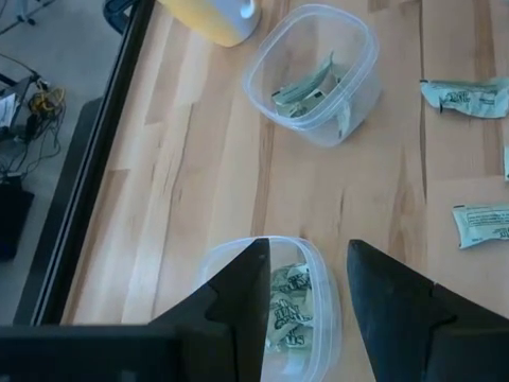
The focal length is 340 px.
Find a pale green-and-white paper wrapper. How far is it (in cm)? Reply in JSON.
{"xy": [481, 100], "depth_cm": 20.9}
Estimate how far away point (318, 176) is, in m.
0.259
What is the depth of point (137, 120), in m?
0.411
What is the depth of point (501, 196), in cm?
19.4
